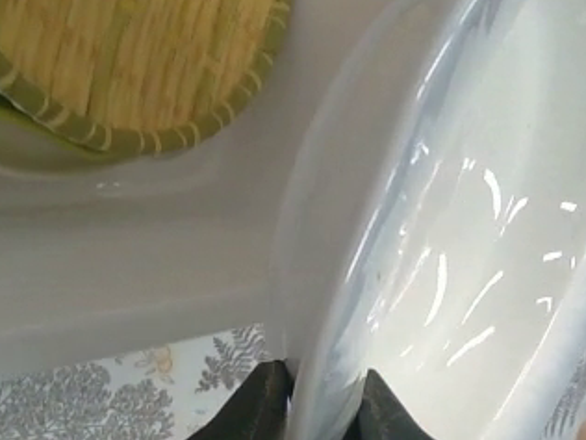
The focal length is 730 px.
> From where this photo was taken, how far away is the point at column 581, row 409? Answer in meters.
0.753 meters
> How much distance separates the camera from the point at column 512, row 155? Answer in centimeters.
20.2 centimeters
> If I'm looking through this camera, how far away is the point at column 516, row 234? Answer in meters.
0.216 meters
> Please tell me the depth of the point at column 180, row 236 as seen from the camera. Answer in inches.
10.8 inches
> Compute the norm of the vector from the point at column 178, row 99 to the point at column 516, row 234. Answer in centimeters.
14.4 centimeters
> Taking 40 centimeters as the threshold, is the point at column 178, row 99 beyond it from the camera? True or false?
false
